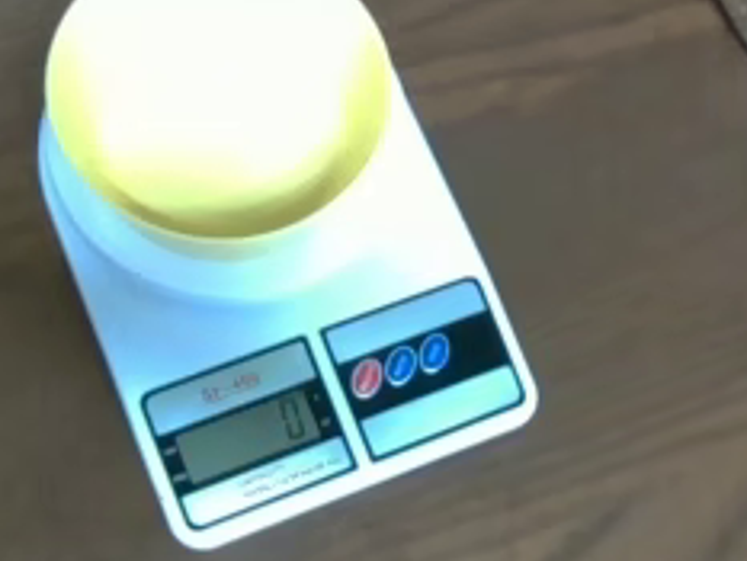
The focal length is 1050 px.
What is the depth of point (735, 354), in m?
0.44
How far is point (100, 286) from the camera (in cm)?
39.5
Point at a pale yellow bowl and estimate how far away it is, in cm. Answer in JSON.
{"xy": [213, 56], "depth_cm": 39.5}
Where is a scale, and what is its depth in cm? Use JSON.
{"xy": [315, 360], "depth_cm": 40.1}
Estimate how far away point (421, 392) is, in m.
0.40
